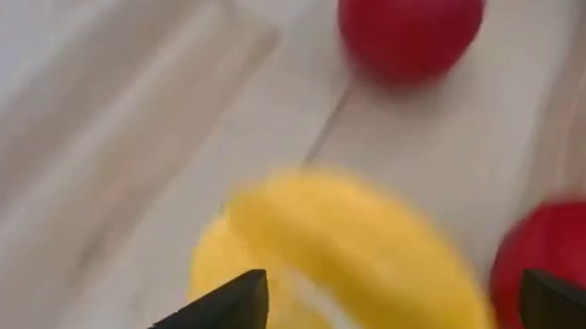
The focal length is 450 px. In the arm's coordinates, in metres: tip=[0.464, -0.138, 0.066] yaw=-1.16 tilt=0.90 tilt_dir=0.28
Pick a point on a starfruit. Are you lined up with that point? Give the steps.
Starfruit: pixel (356, 303)
Going straight down, the gripper lands at: (386, 309)
Error right in the image ≈ -0.008 m
Error up in the image ≈ 0.001 m
Image right, in the arm's axes = (cos(yaw), sin(yaw)) = (cos(-1.16), sin(-1.16)) = (0.399, -0.917)
Image up, in the arm's axes = (-sin(yaw), cos(yaw)) = (0.917, 0.399)
Move = error right · image right + error up · image up = -0.008 · (0.399, -0.917) + 0.001 · (0.917, 0.399) = (-0.002, 0.008) m
New position = tip + move = (0.464, -0.138) + (-0.002, 0.008) = (0.462, -0.130) m
Distance to move = √((-0.002)² + 0.008²) = 0.008 m
Lined up (within 0.02 m)? 0.008 < 0.02, so yes
